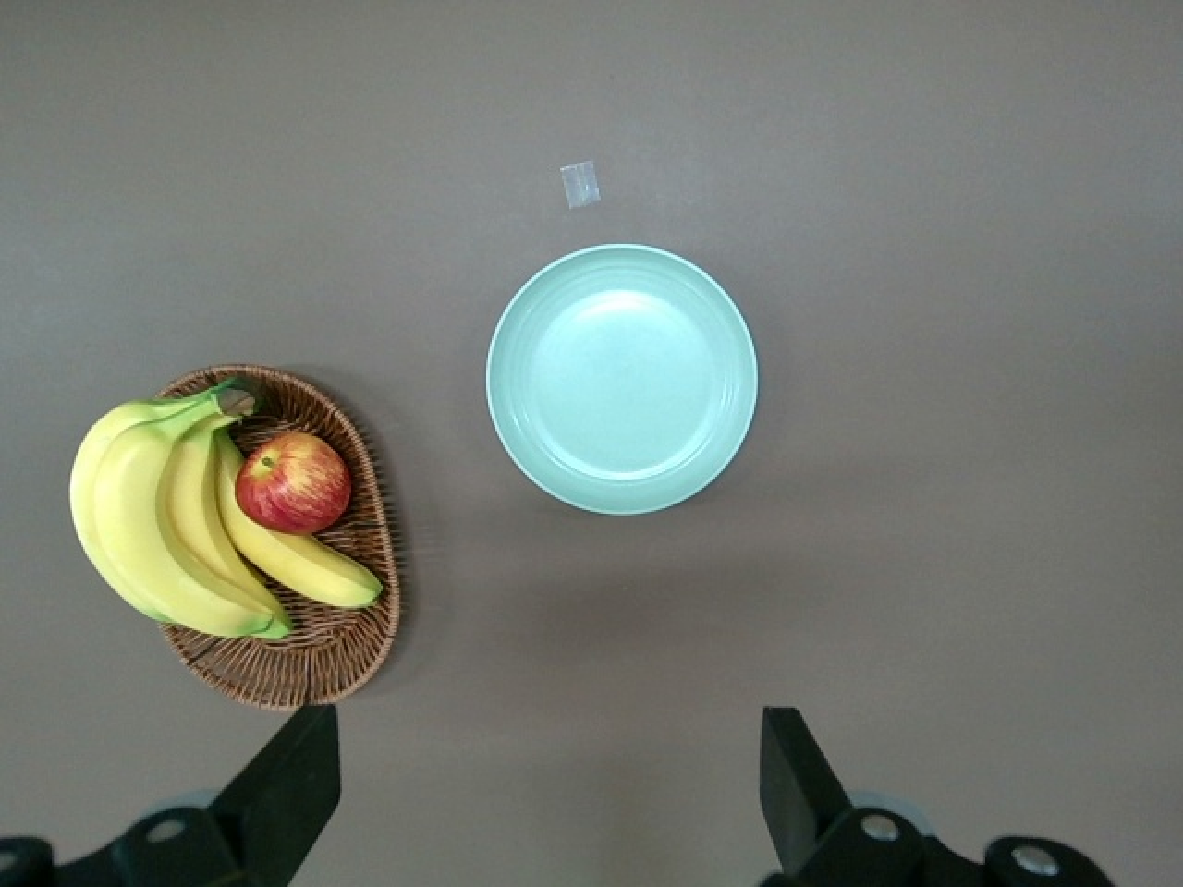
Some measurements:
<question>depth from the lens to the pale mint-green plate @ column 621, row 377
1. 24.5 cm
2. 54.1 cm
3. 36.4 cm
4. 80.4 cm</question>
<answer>2.</answer>
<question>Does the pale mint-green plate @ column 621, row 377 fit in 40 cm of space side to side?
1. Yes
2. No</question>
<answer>1.</answer>
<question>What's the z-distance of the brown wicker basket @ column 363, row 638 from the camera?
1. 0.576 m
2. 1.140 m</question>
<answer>1.</answer>
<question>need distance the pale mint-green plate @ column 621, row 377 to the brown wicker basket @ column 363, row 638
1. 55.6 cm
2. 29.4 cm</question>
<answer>2.</answer>
